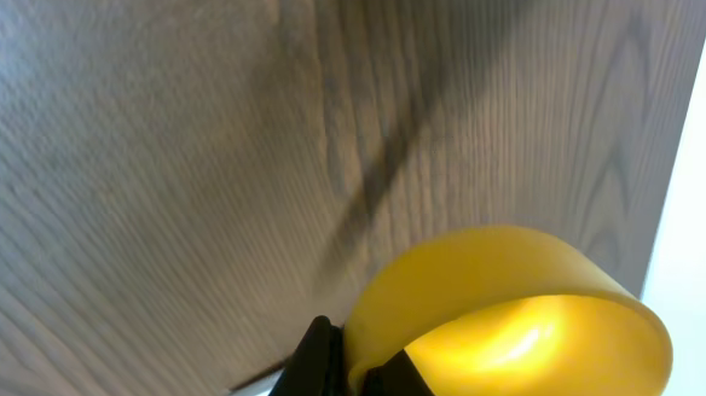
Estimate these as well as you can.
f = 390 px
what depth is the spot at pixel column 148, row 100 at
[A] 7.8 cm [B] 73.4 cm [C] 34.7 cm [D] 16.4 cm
D

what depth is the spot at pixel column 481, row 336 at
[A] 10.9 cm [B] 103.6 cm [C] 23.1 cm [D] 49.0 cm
A

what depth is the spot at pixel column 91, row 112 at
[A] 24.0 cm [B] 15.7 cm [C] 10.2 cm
B

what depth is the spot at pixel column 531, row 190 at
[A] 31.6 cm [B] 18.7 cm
A

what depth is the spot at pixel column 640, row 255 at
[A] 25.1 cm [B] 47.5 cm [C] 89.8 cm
B

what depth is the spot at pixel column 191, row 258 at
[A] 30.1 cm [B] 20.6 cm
B

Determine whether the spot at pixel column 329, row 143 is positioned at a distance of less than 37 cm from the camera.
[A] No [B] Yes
B

